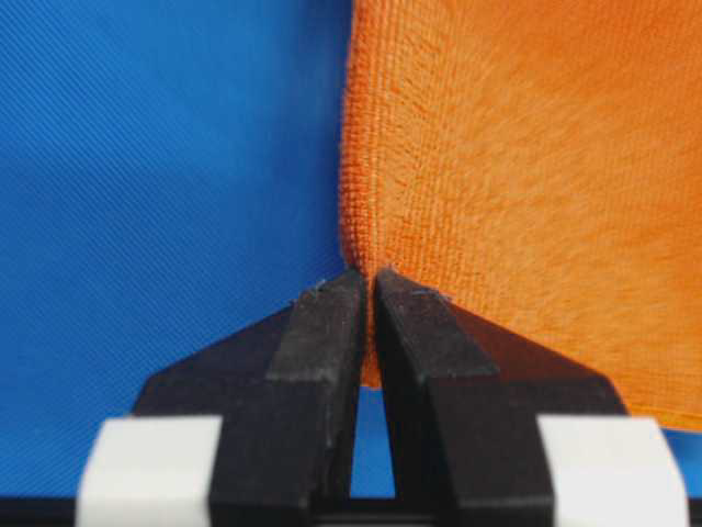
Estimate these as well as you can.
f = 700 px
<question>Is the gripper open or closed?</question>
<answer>The gripper is nearly closed, with its fingertips almost together.</answer>
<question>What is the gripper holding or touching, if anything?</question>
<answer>The gripper is pinching the edge of an orange cloth.</answer>
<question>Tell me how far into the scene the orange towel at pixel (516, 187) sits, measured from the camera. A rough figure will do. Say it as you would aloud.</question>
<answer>nineteen centimetres</answer>
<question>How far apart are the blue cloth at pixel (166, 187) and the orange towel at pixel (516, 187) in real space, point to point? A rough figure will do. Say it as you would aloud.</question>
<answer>nine centimetres</answer>
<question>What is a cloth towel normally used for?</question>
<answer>It is normally used for drying or wiping things.</answer>
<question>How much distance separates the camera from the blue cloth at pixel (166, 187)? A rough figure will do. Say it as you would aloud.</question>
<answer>eighteen centimetres</answer>
